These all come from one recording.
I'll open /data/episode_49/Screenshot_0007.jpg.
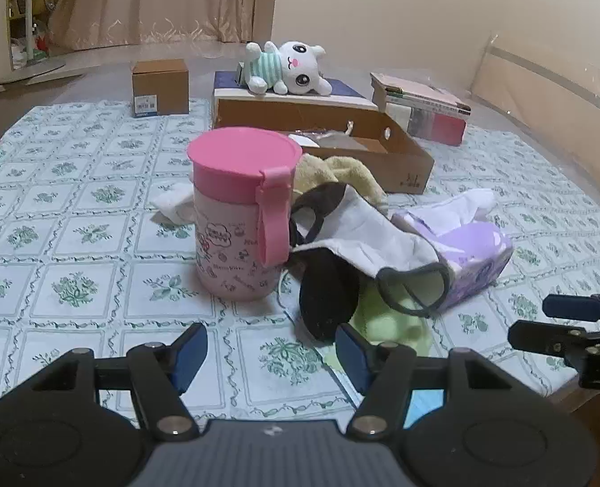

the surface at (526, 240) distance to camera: 0.471m
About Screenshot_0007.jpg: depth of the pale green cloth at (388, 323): 0.284m
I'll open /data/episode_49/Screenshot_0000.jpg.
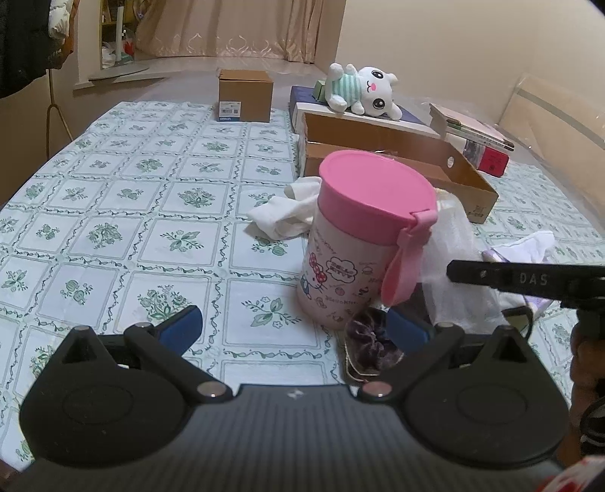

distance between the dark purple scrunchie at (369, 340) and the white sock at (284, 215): 0.158m
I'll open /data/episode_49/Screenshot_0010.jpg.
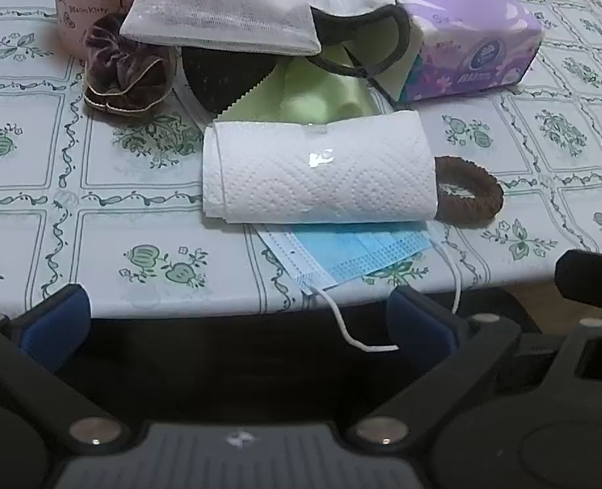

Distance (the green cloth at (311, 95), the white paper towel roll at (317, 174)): 0.074m
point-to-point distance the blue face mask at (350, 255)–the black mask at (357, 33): 0.135m
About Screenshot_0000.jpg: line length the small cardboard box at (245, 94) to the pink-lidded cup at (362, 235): 0.523m
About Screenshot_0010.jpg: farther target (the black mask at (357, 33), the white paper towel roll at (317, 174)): the black mask
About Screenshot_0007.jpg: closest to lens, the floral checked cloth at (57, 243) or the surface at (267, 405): the surface at (267, 405)
